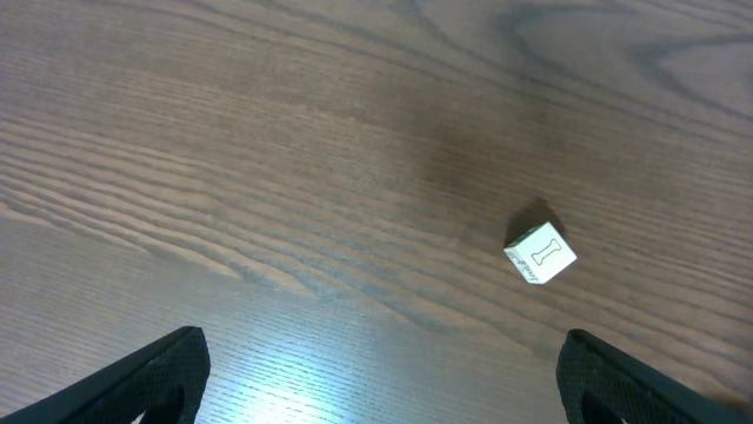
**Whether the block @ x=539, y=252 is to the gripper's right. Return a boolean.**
True

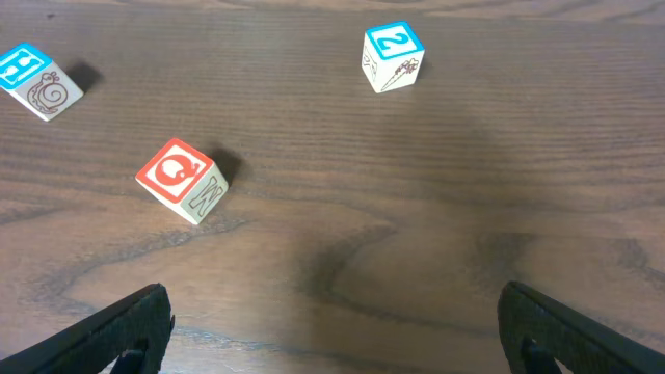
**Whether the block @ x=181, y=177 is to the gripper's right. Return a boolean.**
False

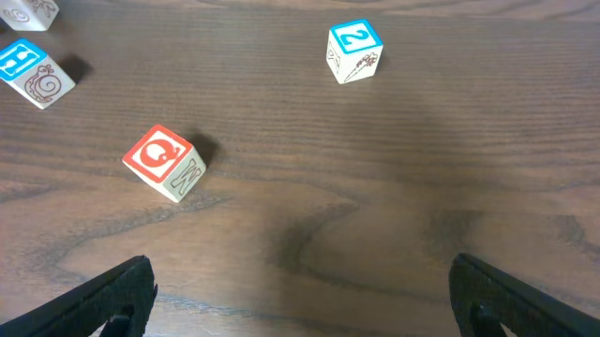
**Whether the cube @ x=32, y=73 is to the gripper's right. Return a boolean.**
False

